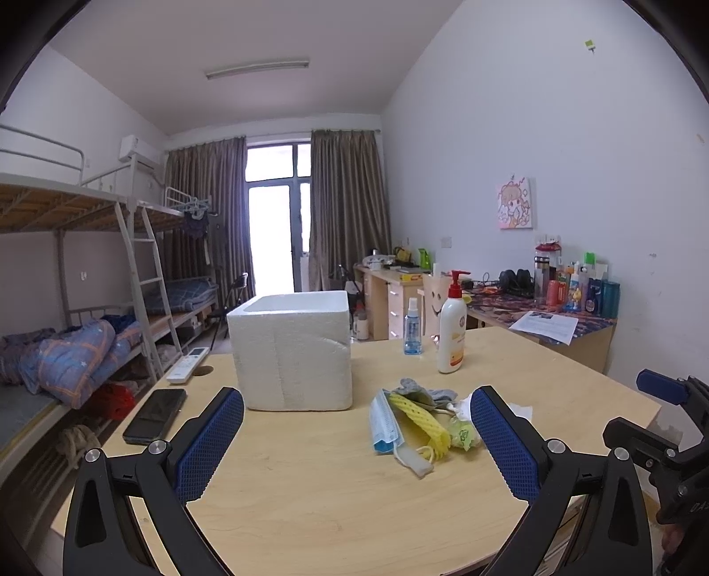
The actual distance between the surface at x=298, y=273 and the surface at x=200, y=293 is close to 145 cm.
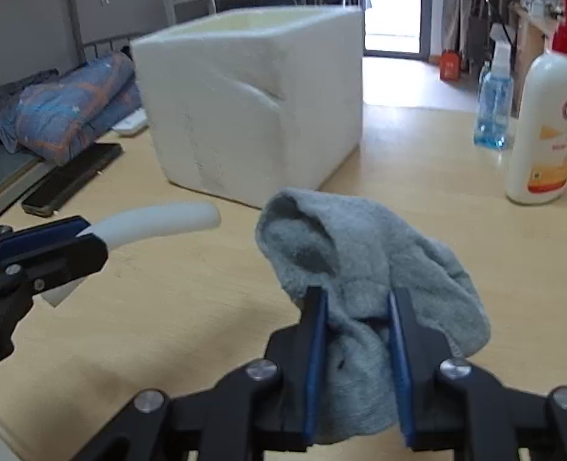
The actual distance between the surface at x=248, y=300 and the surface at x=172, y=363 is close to 7 cm.
